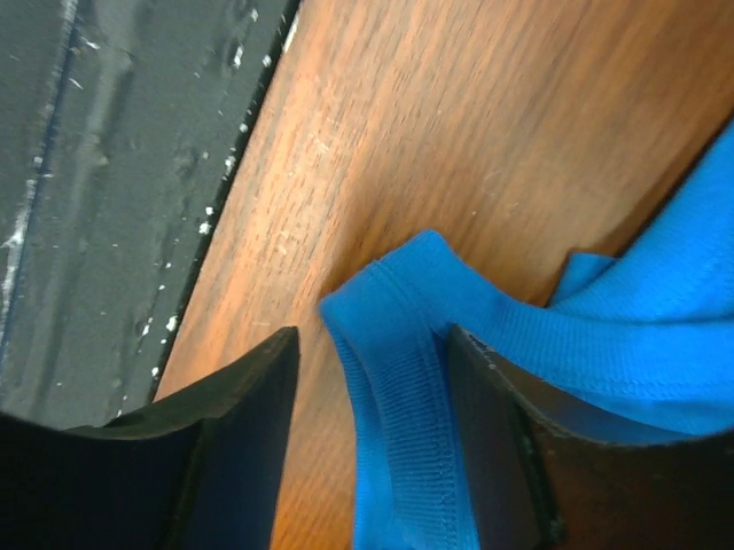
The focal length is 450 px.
> Find the depth of the spot at pixel column 126, row 406. Round it.
19 centimetres
> Please tell me the depth of the spot at pixel column 414, row 445 as seen from the camera. Round it.
15 centimetres
> how far between the spot at pixel column 430, row 468 and the spot at pixel column 69, row 36
Round it.
18 centimetres
> Judge whether the spot at pixel column 648, row 274 lies more than 21 centimetres away from the camera.
no
> Along the viewing direction, how far away is the spot at pixel column 430, row 468? Round it.
14 centimetres
> How far does the camera sit from the spot at pixel column 621, row 59? Round it.
14 centimetres
